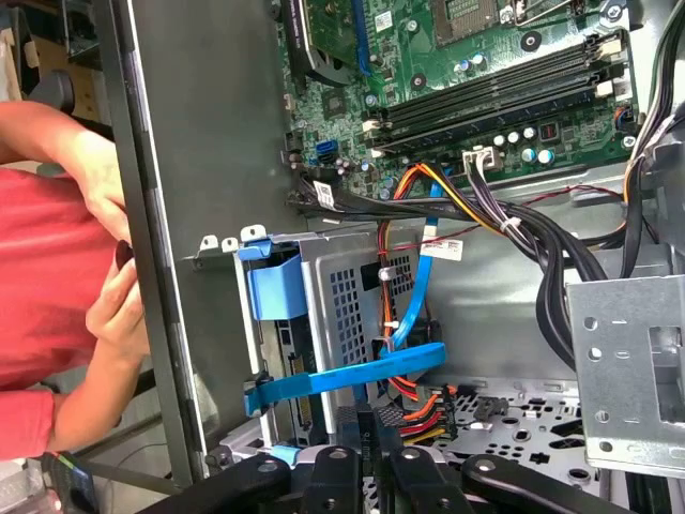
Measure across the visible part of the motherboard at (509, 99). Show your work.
Actual size ≈ 25.2 cm
Endpoints: (285, 99), (636, 99)
Apparent size = 636 - 285 = 351 px
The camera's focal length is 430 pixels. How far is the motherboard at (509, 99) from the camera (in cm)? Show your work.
Distance from the camera = focal length · actual size / apparent size = 430 · 25.2 / 351 = 30.9 cm
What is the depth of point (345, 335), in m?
0.23
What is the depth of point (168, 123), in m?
0.25
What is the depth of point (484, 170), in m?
0.28
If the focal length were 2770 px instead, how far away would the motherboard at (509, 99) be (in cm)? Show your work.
Distance from the camera = focal length · actual size / apparent size = 2770 · 25.2 / 351 = 198.9 cm
